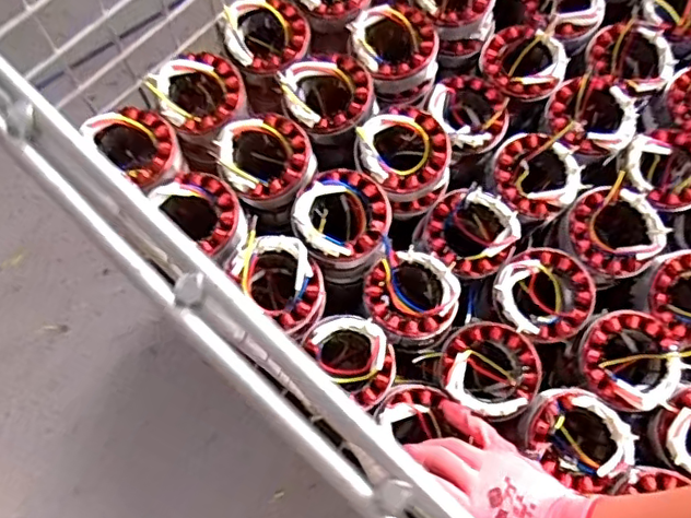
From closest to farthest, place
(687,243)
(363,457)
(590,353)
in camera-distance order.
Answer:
(363,457), (590,353), (687,243)

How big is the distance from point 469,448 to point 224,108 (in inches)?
14.85

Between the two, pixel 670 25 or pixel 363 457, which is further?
pixel 670 25

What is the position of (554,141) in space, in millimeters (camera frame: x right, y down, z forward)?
(206, -116, 627)

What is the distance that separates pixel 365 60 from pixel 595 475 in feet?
1.42

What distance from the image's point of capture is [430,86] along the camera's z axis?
0.67 meters

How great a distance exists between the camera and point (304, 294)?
54.2 cm

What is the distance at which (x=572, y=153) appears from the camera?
0.63 meters

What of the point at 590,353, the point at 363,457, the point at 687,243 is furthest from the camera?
the point at 687,243

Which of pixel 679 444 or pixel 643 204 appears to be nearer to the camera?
pixel 679 444

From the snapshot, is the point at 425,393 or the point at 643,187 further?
the point at 643,187

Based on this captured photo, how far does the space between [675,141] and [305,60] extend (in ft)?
1.25

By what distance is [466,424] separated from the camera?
0.54 meters

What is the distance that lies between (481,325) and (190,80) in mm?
375

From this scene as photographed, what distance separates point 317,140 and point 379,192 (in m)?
0.09

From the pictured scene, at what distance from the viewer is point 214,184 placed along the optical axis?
1.823 feet

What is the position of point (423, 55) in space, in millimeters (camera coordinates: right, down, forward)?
(78, -204, 626)

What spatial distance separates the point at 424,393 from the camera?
21.97 inches

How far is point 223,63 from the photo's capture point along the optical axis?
1.955ft

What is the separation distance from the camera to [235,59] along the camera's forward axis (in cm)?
60.5

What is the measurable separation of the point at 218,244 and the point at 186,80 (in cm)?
19.3

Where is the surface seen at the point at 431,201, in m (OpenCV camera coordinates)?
(0.085, -0.057, 0.622)

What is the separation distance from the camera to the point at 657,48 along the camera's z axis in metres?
0.69
